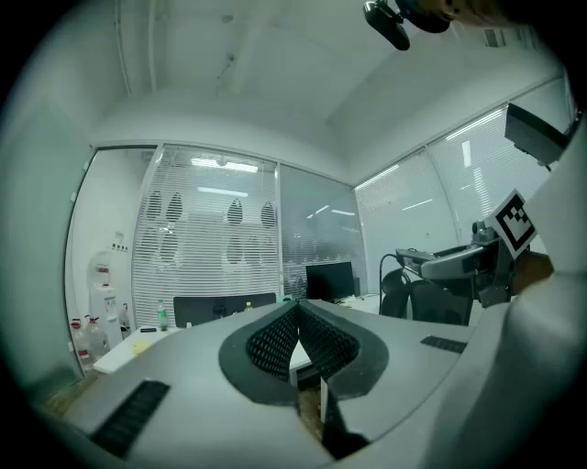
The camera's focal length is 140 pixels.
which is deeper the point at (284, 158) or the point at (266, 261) point at (284, 158)
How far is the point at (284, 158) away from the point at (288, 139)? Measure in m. 0.4
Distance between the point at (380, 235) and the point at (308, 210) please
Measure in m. 1.0
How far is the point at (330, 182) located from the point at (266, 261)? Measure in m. 1.3
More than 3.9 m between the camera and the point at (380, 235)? no
